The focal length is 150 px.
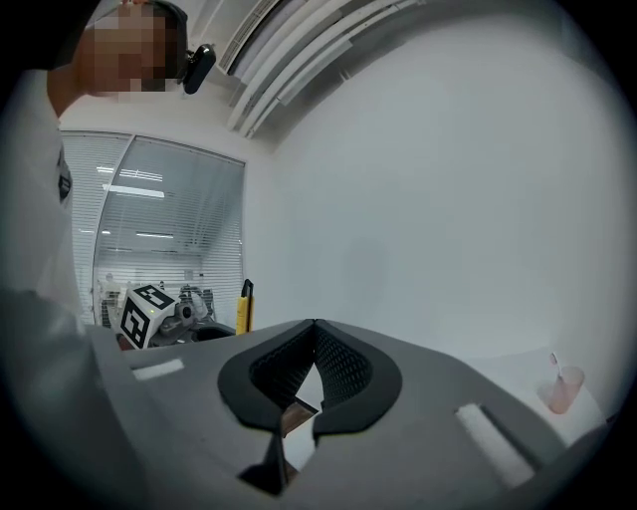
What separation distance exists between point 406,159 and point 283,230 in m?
0.82

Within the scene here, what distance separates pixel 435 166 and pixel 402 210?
0.684 feet

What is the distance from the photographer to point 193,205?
2.536 feet

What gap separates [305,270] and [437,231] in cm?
64.8

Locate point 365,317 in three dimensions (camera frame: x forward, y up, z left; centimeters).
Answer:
(57.5, -26.2, -19.0)

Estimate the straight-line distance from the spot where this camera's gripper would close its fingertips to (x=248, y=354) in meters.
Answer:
0.05

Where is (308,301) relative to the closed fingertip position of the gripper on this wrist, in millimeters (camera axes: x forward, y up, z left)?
(697, -211, 55)

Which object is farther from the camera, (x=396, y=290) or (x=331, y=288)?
(x=331, y=288)

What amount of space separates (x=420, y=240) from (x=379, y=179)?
0.30 meters

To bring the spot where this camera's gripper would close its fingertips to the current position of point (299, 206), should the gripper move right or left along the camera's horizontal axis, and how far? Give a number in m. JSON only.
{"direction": "left", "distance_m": 0.118}

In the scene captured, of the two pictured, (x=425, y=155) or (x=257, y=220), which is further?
(x=257, y=220)

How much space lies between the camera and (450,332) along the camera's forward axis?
1.245 feet

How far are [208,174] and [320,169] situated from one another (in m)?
0.80

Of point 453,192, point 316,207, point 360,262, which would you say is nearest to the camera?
point 453,192

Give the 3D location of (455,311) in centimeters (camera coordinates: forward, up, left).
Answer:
(37.8, -19.1, -44.9)

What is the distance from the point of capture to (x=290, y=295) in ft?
2.93

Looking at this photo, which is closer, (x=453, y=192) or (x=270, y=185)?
(x=453, y=192)

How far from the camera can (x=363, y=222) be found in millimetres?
617

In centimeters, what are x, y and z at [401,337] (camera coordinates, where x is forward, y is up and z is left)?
(48.4, -31.7, -31.1)

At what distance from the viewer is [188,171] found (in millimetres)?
760

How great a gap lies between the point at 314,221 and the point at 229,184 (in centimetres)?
72.0

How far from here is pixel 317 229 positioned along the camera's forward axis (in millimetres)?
789

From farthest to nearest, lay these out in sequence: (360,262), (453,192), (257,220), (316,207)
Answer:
(257,220) → (316,207) → (360,262) → (453,192)

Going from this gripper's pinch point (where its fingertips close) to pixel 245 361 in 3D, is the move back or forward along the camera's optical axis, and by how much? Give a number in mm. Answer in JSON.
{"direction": "back", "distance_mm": 51}

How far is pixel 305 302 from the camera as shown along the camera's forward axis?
0.82 m

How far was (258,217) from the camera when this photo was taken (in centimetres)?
104.1

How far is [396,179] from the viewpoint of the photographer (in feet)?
1.73
